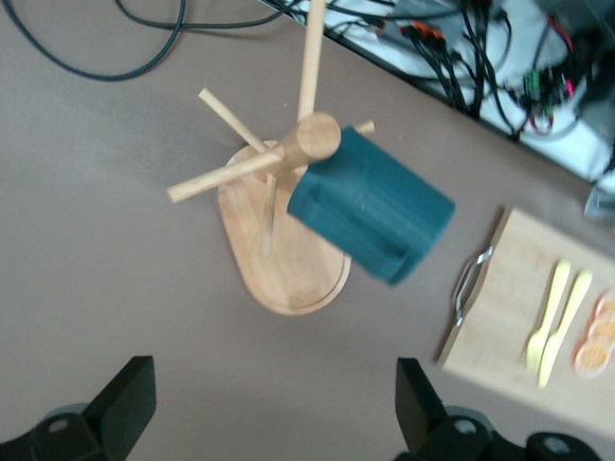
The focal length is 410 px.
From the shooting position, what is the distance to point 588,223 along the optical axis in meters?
0.608

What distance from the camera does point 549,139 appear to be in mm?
597

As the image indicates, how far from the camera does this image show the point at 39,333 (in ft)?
1.507

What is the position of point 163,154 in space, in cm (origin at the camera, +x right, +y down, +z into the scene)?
(-16.9, -8.9, 47.6)

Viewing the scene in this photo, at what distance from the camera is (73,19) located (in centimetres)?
44.4

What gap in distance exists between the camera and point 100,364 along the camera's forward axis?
0.476 m

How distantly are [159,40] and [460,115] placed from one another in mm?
394

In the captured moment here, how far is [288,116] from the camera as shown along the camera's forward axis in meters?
0.504

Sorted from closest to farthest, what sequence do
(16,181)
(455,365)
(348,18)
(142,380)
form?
(142,380) → (16,181) → (348,18) → (455,365)

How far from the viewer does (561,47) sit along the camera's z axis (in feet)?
1.916

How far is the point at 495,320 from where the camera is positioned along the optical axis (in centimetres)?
57.0

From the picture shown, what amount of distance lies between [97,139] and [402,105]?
375 mm

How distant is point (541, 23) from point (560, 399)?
54.4 centimetres

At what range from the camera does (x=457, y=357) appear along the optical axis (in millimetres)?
562

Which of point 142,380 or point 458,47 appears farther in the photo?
point 458,47

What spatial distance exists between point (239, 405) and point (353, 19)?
0.510 m

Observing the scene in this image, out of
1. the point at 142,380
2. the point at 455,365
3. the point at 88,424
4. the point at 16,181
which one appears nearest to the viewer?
the point at 88,424

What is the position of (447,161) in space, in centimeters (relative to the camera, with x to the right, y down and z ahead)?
(18.9, -9.4, 55.5)

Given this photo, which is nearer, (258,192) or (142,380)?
(142,380)

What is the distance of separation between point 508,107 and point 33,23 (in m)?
0.600

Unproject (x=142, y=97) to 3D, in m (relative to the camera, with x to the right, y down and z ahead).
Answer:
(-0.190, -0.153, 0.466)

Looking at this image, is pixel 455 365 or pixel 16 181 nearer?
pixel 16 181

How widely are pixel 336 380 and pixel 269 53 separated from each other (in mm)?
424
